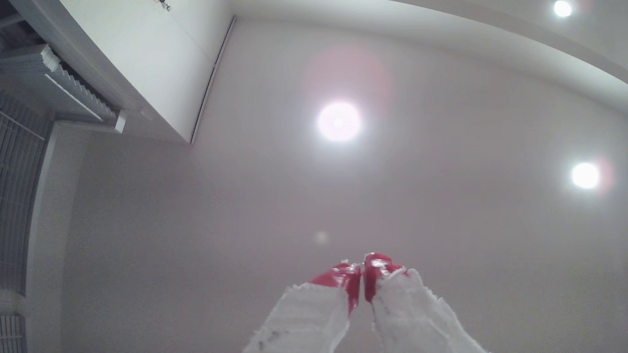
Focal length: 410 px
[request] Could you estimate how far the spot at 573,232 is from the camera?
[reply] Estimated at 60.7 cm.
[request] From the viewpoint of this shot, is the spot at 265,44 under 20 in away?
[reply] No.
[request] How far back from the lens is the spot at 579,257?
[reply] It's about 59.6 cm away.
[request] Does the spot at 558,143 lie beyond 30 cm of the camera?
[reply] Yes.
